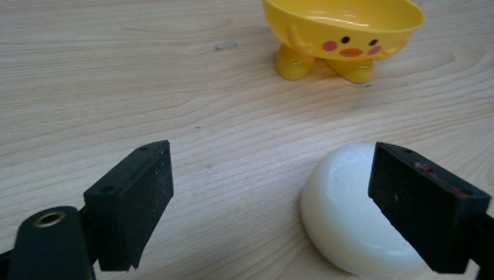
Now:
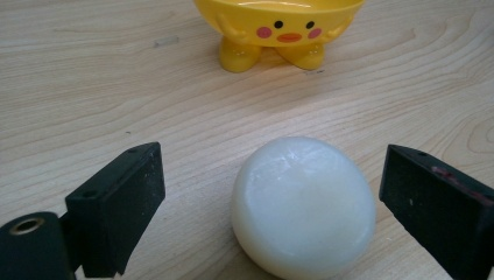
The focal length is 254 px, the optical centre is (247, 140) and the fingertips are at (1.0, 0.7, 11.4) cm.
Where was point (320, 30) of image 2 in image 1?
[380, 48]
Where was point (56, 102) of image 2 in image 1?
[130, 94]
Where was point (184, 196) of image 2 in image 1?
[252, 191]
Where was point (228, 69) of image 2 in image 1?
[285, 76]
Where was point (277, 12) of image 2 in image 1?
[347, 28]
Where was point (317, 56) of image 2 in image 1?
[367, 71]
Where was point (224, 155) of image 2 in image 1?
[286, 156]
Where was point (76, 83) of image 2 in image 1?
[147, 78]
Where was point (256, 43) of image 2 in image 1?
[318, 55]
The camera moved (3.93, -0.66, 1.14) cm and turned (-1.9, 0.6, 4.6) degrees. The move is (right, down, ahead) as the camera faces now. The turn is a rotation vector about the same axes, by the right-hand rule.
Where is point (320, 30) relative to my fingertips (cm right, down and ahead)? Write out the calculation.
In image 1: (380, 48)
Lens distortion: small
With the camera's turn undone = (380, 48) rotated by (1.9, -0.6, -4.6) degrees = (370, 28)
Disparity in x = 370 - 320 = 50 px
Pixels from centre = 370 - 247 = 123 px
Depth = (focal length * move right - pixels from centre * move ahead) / disparity = (254 * 3.93 - 123 * 1.14) / 50 = (998.22 - 140.22) / 50 = 858 / 50 = 17.2 cm
Right of the camera = (x - centre x) * depth / focal length = (320 - 247) * 17.2 / 254 = 4.9 cm
Down from the camera = (y - centre y) * depth / focal length = (30 - 140) * 17.2 / 254 = -7.4 cm
From the fingertips = (right, down, depth) - fingertips = (4.9, -7.4, 17.2) - (1.0, 0.7, 11.4) = (3.9, -8.1, 5.8) cm
Would the fingertips close on that exact spot? no
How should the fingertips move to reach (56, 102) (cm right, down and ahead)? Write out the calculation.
In image 1: (130, 94)
Lens distortion: small
With the camera's turn undone = (130, 94) rotated by (1.9, -0.6, -4.6) degrees = (122, 95)
Disparity in x = 122 - 56 = 66 px
Pixels from centre = 122 - 247 = -125 px
Depth = (focal length * move right - pixels from centre * move ahead) / disparity = (254 * 3.93 - (-125) * 1.14) / 66 = (998.22 - (-142.5)) / 66 = 1140.72 / 66 = 17.3 cm
Right of the camera ≈ -13.2 cm
Down from the camera ≈ -2.6 cm
From the fingertips = (right, down, depth) - fingertips = (-13.2, -2.6, 17.3) - (1.0, 0.7, 11.4) = (-14.2, -3.3, 5.9) cm
Would the fingertips close on that exact spot? no
